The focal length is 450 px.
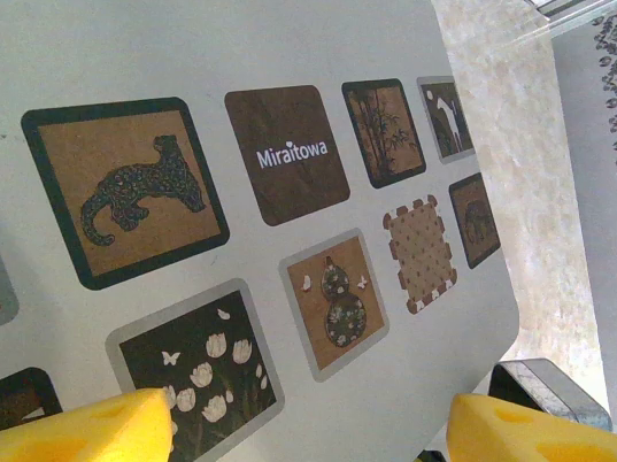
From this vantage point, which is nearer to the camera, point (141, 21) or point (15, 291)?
point (15, 291)

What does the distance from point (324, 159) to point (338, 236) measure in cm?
2.5

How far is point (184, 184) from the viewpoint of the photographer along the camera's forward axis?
112 mm

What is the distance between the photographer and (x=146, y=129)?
0.11m

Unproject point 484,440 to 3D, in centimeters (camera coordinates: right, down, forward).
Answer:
(3.0, 3.6, 7.6)

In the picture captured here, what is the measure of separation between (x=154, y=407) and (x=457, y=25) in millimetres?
445

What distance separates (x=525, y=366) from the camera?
181mm

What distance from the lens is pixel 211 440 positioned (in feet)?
0.35

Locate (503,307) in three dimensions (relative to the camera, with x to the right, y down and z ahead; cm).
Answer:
(9.6, 3.7, 22.0)

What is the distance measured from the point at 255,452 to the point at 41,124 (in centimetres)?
9.1

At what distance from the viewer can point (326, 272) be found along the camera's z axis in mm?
141

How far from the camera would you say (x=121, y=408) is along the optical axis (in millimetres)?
80

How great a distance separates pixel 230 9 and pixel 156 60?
32mm

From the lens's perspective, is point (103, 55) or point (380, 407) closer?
point (103, 55)

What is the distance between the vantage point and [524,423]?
75 mm

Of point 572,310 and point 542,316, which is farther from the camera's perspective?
point 572,310

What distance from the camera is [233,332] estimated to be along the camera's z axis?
115 mm

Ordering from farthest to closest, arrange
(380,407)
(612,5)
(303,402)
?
(612,5), (380,407), (303,402)

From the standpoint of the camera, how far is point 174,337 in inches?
4.09

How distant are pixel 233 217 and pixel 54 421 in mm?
63

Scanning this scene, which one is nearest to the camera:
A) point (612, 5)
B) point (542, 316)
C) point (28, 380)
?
point (28, 380)

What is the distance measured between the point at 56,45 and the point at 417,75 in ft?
0.47

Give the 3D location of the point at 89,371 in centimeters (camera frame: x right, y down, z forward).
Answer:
(-4.5, 2.9, 9.0)
